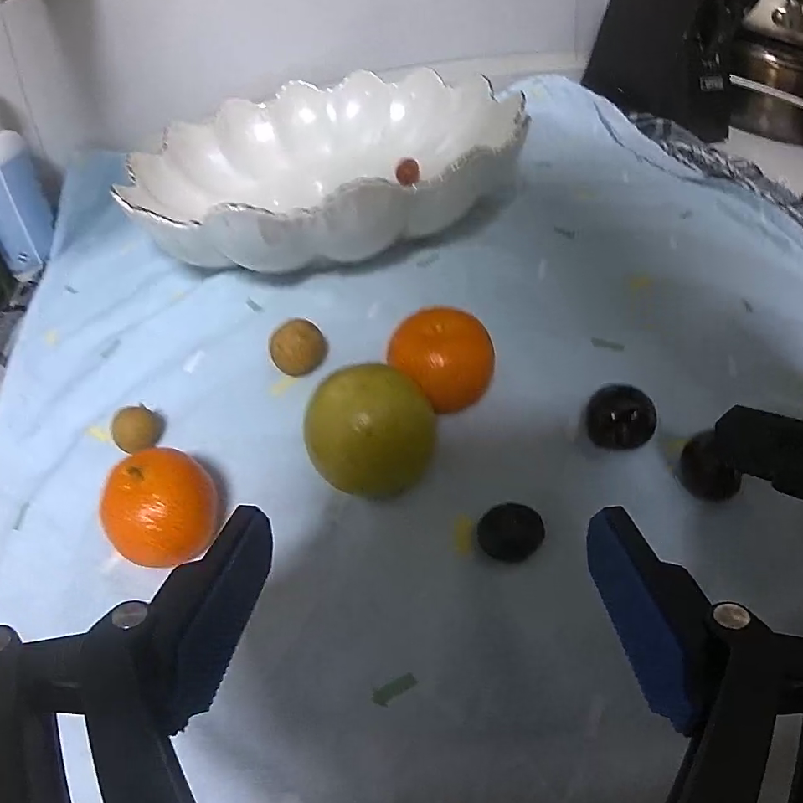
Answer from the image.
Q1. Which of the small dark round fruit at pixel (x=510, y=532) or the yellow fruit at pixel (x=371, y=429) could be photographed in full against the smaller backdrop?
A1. the small dark round fruit

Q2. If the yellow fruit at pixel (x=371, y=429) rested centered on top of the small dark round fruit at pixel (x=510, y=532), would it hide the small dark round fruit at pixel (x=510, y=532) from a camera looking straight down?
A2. yes

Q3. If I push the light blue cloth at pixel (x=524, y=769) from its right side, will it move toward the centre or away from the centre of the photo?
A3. toward the centre

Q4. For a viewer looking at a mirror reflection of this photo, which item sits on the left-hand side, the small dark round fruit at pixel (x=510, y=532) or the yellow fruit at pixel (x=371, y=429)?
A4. the small dark round fruit

